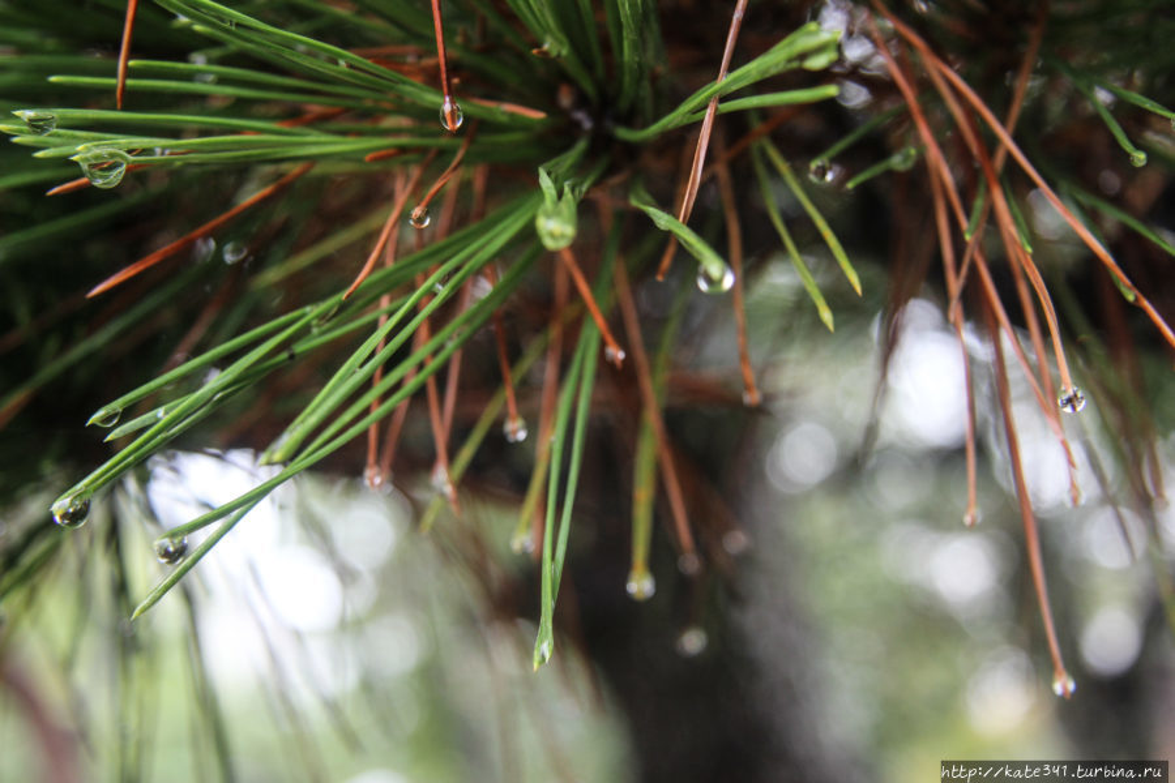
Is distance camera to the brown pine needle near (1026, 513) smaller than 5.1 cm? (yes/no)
No
